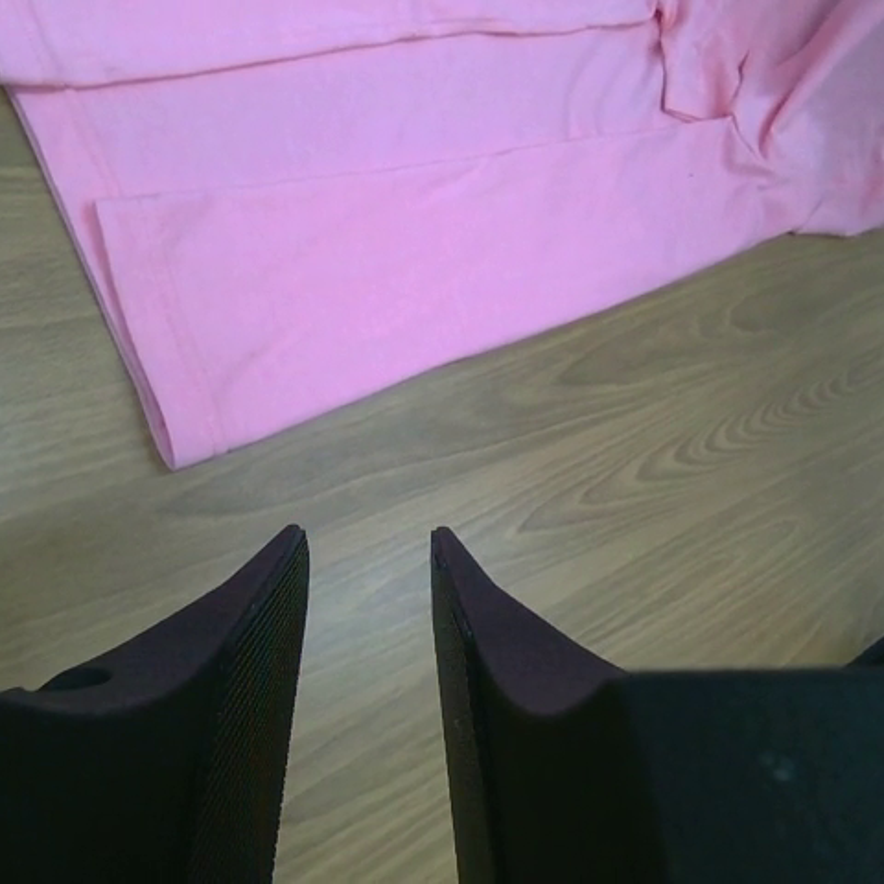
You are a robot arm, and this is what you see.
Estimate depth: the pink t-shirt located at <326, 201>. 0.327 m
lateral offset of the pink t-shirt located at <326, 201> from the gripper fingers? Left: 0.025 m
